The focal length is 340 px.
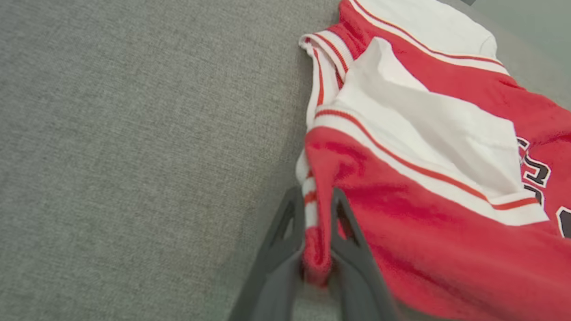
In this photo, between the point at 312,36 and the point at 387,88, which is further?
the point at 312,36

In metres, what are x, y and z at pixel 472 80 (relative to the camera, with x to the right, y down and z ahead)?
(0.145, -0.063, 0.254)

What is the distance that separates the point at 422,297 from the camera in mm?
147

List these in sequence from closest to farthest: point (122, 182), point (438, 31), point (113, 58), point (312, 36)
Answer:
point (122, 182) → point (113, 58) → point (312, 36) → point (438, 31)

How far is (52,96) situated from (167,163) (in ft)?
0.181

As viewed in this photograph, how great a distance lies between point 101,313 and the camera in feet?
0.389

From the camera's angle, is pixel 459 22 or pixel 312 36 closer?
pixel 312 36

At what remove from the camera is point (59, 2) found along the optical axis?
0.550ft

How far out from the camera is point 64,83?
14.9cm

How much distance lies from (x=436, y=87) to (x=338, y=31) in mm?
80

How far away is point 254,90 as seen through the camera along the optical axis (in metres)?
0.183

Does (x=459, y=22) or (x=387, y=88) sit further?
(x=459, y=22)

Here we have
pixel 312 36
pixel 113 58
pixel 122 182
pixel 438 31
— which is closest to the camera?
pixel 122 182

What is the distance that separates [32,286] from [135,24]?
13.0 cm

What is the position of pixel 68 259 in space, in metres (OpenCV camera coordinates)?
(-0.080, 0.037, 0.122)

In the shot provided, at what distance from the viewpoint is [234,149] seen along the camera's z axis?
0.535ft

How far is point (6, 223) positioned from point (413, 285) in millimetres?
163

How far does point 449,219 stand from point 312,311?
78 mm

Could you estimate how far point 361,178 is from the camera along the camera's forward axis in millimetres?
142

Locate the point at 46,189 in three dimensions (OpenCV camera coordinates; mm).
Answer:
(-91, 11, 128)

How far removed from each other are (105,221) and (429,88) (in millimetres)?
211

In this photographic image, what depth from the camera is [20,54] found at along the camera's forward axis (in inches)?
5.83

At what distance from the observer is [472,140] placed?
0.179m
